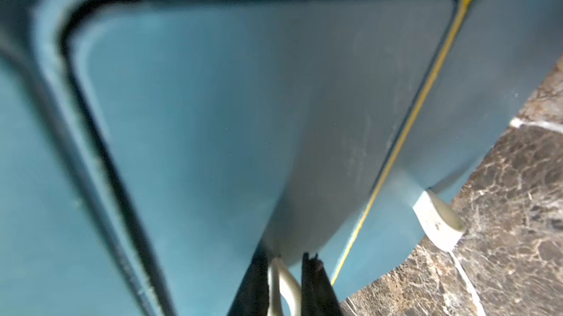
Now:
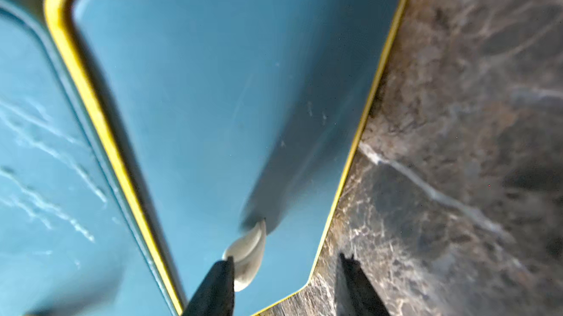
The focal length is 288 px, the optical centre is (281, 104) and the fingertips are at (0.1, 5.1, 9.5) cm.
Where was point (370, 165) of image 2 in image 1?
[509, 129]
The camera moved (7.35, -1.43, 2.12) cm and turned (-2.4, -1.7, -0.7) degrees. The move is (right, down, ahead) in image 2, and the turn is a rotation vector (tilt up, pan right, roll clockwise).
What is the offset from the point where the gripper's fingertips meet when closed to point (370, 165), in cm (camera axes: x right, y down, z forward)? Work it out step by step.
In image 1: (509, 129)
Lens distortion: small
Corrected for the turn = (509, 129) rotated by (2.4, 1.7, 0.7) degrees = (522, 120)
Disparity in x = 522 - 370 = 152 px
Pixels from centre = 522 - 281 = 241 px
Depth = (focal length * move right - pixels from centre * move ahead) / disparity = (288 * 7.35 - 241 * 2.12) / 152 = (2116.8 - 510.92) / 152 = 1605.88 / 152 = 10.6 cm
Right of the camera = (x - centre x) * depth / focal length = (370 - 281) * 10.6 / 288 = 3.3 cm
Down from the camera = (y - centre y) * depth / focal length = (165 - 104) * 10.6 / 288 = 2.2 cm
Offset = (right, down, depth) - fingertips = (3.3, 2.2, 10.6) - (0.1, 5.1, 9.5) = (3.2, -2.9, 1.1) cm
Would the fingertips close on that exact spot? no
